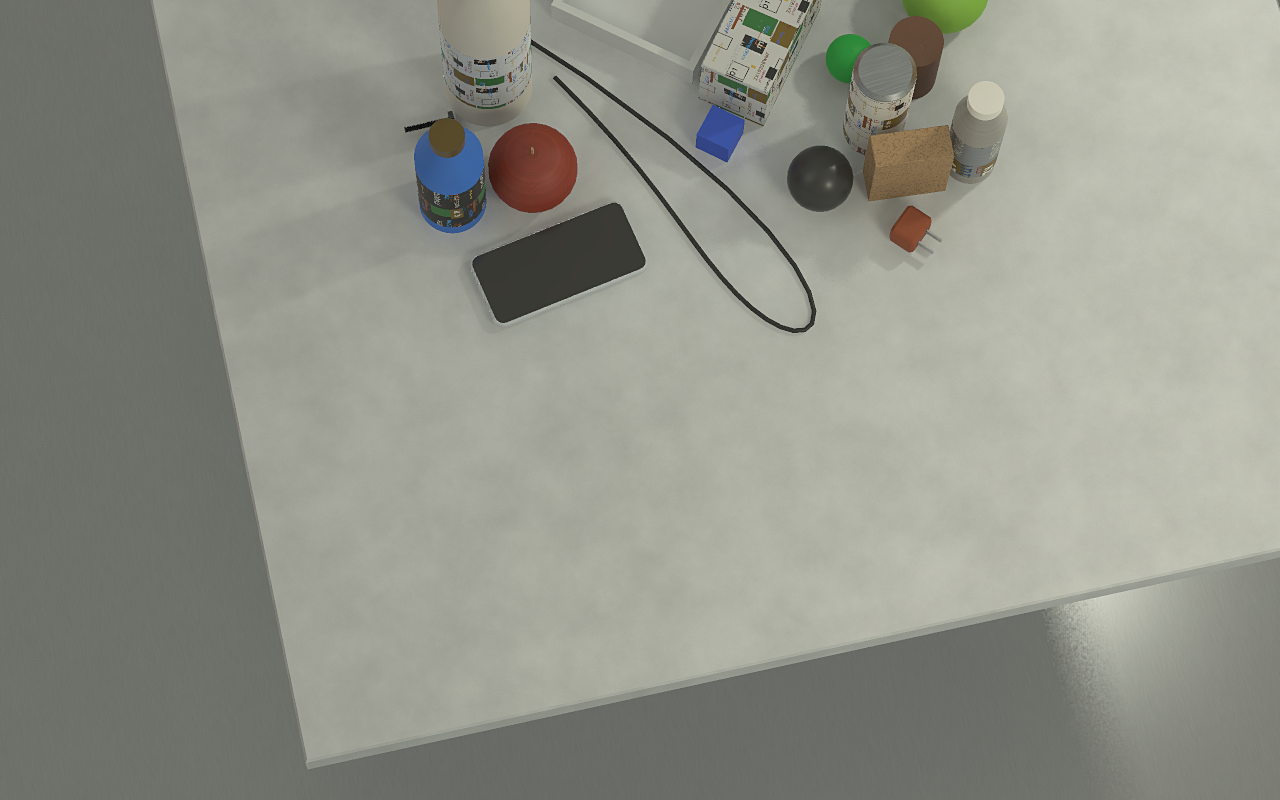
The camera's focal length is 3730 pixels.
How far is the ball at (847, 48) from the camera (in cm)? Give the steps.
Actual size ≈ 4.1 cm
Opposite edges: (833, 76), (855, 34)
Size in pixels = sqrt((855 - 833)^2 + (76 - 34)^2) = 47 px
Depth = focal length * actual size / size in pixels = 3730 * 4.1 / 47 = 325.4 cm
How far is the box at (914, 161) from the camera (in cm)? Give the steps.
Actual size ≈ 7.8 cm
Opposite edges: (863, 169), (953, 156)
Size in pixels = sqrt((953 - 863)^2 + (169 - 156)^2) = 91 px
Depth = focal length * actual size / size in pixels = 3730 * 7.8 / 91 = 319.7 cm
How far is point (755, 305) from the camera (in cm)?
317.5
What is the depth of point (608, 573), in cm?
310.2
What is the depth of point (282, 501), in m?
3.116
